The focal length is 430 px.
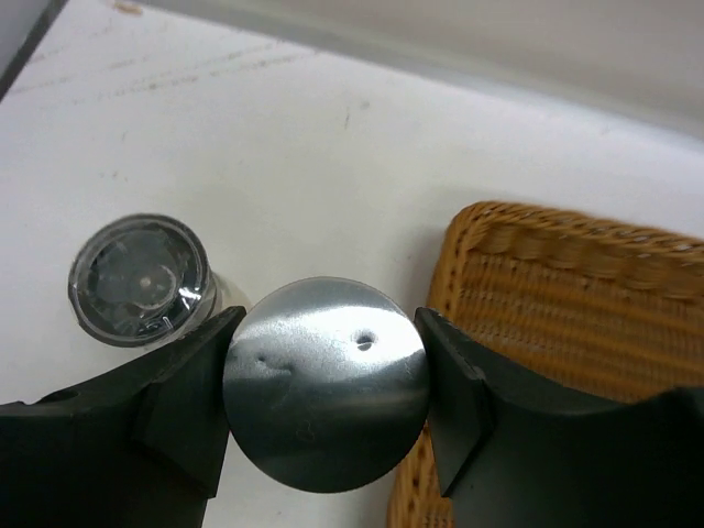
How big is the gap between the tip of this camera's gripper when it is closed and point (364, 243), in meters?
0.194

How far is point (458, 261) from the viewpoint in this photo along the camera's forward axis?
0.271 m

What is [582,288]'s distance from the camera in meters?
0.324

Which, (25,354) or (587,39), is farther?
(587,39)

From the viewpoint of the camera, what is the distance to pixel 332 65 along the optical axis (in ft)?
1.277

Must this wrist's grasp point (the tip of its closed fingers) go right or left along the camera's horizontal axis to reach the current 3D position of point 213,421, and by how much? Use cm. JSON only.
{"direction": "left", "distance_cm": 3.0}

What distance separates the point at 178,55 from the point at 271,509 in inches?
15.12

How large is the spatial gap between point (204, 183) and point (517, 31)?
0.291m

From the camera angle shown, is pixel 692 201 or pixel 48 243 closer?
pixel 48 243

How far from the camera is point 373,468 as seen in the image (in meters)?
0.109

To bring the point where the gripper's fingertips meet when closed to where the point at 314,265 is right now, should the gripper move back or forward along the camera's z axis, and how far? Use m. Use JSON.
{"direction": "forward", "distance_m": 0.183}

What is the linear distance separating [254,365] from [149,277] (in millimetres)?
106

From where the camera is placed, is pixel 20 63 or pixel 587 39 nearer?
pixel 587 39

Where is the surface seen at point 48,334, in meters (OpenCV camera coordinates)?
(-0.216, 0.047, 0.310)

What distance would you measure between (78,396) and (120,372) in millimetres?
17

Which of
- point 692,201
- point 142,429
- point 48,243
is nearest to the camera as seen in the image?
point 142,429

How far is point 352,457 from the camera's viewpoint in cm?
10.8

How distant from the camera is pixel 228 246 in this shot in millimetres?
334

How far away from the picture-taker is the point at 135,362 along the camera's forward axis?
93 mm

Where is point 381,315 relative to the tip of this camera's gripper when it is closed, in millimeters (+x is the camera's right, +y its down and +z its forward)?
(15, -5, -34)

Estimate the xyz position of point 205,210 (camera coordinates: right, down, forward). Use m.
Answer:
(-0.111, -0.048, 0.343)

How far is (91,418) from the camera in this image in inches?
2.40

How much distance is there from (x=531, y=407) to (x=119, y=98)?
0.419 meters

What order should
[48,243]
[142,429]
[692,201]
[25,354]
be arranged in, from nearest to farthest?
[142,429]
[25,354]
[48,243]
[692,201]

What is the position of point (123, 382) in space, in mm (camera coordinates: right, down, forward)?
(-43, 22, 83)

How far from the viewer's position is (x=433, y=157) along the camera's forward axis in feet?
1.193

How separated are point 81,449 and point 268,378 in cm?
5.3
